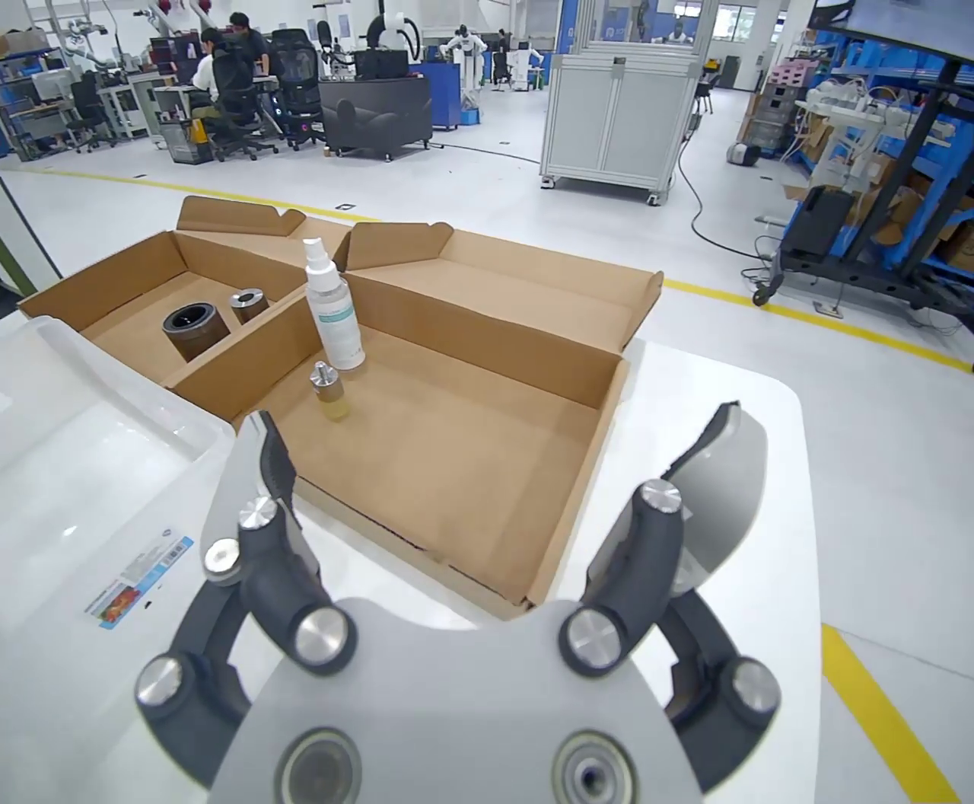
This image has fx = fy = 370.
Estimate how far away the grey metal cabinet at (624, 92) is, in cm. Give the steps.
Actual span ≈ 96.0 cm
Opposite edges: (551, 81), (691, 103)
Span in the image = √((691 - 551)² + (103 - 81)²) = 142 px
Depth = focal length × actual span / span in the image = 370 × 96.0 / 142 = 250.1 cm
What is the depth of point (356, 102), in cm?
333.0
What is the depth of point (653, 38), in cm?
231.2
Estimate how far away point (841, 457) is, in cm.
108.8
